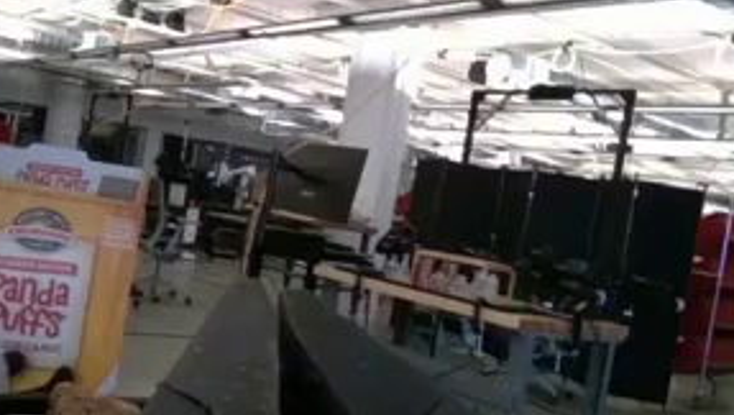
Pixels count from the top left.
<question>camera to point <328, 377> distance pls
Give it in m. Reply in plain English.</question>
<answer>About 0.08 meters.</answer>
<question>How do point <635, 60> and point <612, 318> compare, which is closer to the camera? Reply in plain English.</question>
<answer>I'd say point <612, 318>.</answer>
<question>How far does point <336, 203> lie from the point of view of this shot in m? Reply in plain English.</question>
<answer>It's 4.19 meters away.</answer>
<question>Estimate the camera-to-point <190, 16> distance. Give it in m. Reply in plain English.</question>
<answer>Approximately 5.27 meters.</answer>
